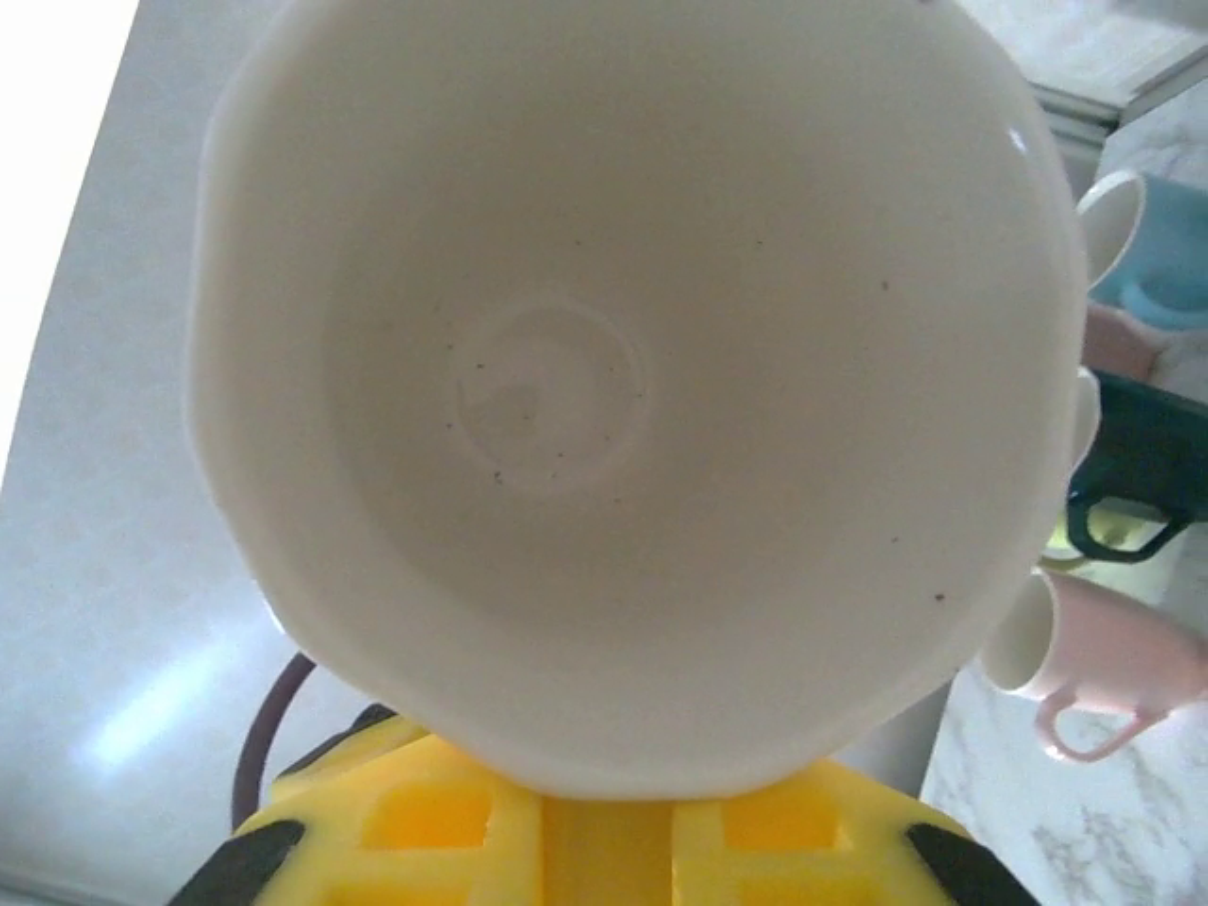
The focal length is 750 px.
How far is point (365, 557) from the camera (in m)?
0.073
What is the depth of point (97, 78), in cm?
69.1
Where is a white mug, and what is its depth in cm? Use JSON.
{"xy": [623, 321], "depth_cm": 11.1}
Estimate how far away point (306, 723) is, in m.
0.717
